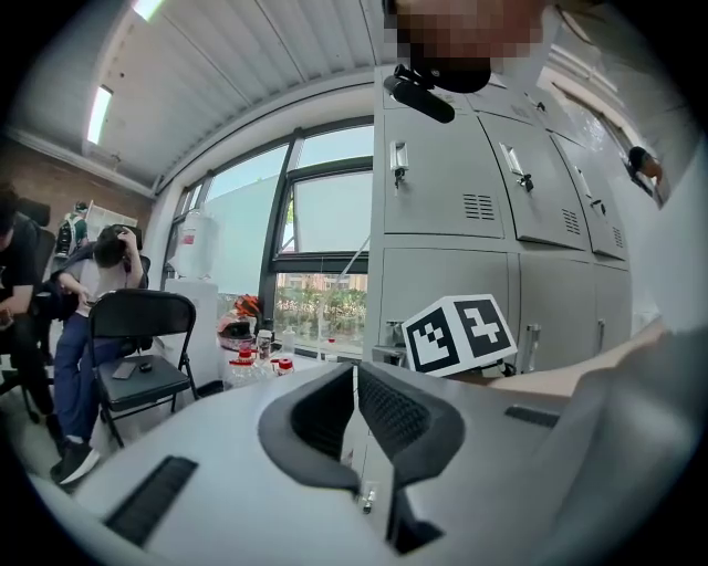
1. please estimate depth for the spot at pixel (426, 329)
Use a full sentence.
From the lens, the spot at pixel (426, 329) is about 15.2 centimetres away.
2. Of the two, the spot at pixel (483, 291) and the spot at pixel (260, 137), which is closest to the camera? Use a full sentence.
From the camera's viewpoint, the closer of the spot at pixel (483, 291) and the spot at pixel (260, 137) is the spot at pixel (483, 291).
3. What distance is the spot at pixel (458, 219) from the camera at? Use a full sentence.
The estimated depth of the spot at pixel (458, 219) from the camera is 30.4 centimetres.
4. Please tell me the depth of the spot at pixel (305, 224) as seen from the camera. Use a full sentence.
The distance between the camera and the spot at pixel (305, 224) comes out to 132.1 centimetres.
